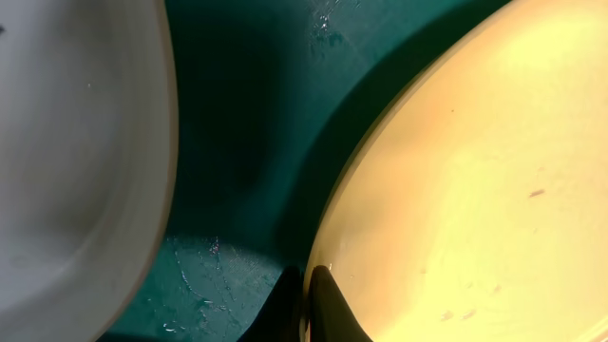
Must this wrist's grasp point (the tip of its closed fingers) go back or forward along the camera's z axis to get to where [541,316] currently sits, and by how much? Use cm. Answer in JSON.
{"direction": "forward", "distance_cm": 4.1}

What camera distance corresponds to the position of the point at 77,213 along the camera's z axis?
0.080 metres

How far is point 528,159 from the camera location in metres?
0.103

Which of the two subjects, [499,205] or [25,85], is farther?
[499,205]

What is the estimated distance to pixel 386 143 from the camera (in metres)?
0.091

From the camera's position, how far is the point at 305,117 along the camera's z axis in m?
0.085

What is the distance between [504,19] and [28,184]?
0.132m

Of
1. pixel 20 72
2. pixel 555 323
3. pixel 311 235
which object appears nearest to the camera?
pixel 20 72

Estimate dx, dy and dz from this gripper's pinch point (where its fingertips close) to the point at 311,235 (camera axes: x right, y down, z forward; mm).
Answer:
(3, -14, 4)

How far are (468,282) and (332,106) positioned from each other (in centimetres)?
9.0

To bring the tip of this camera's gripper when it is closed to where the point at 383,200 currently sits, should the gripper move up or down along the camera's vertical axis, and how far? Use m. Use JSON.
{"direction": "up", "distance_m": 0.025}

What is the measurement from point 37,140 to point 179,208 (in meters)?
0.037

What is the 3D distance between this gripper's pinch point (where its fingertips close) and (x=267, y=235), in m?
0.018

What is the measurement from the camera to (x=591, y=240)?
123mm

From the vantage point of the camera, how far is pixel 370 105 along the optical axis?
3.40 inches

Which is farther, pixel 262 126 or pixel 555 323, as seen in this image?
pixel 555 323

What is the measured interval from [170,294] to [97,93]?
0.210ft

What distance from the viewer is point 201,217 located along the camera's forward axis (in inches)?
3.57

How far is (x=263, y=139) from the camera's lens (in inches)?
3.37

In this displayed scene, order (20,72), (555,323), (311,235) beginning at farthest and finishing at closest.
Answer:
(555,323) → (311,235) → (20,72)

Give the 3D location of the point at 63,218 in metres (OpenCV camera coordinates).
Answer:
(-0.064, 0.012, 0.080)

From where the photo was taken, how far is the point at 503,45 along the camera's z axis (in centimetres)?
8.6

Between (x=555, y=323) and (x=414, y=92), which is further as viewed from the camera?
(x=555, y=323)

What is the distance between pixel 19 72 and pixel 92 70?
16 mm

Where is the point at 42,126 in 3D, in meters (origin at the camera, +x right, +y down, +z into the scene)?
(-0.062, -0.011, 0.072)

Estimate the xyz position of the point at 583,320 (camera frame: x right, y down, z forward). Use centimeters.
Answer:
(12.9, 6.9, 14.2)

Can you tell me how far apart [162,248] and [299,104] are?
5.9cm
